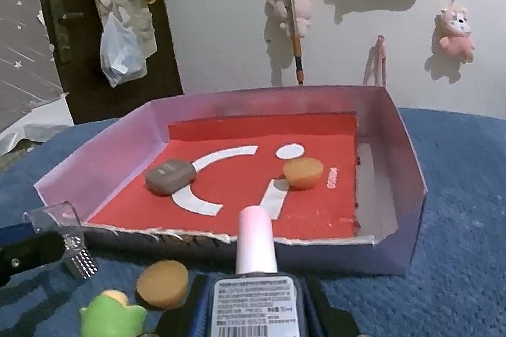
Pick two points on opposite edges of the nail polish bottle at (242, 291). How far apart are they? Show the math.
Actual size ≈ 3.3 cm
Edges: (209, 294), (302, 287)
Apparent size = sqrt((302 - 209)^2 + (294 - 287)^2) = 93 px
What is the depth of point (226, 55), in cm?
146.3
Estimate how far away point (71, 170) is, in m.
0.282
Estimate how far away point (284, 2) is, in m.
1.152
